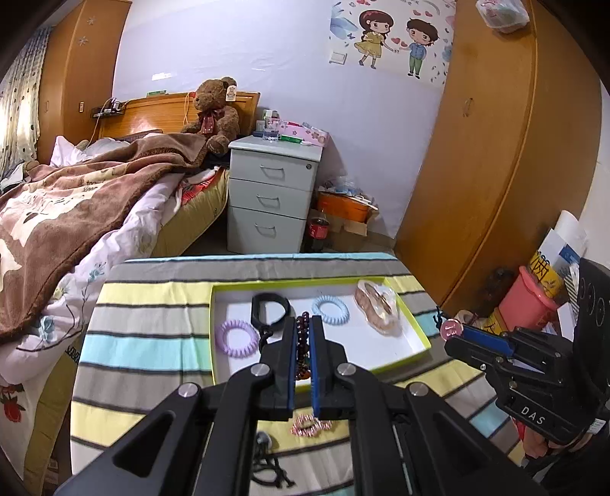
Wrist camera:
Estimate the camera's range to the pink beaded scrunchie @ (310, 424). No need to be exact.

20 centimetres

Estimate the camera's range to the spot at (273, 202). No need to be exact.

104 centimetres

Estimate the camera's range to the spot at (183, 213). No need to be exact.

77 centimetres

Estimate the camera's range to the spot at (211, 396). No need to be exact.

7 centimetres

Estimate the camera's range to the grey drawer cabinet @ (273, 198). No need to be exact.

103 centimetres

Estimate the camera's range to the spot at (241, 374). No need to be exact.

8 centimetres

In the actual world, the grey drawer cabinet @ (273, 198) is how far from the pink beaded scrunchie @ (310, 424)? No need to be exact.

96 centimetres

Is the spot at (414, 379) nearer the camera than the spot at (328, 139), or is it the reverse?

The spot at (414, 379)

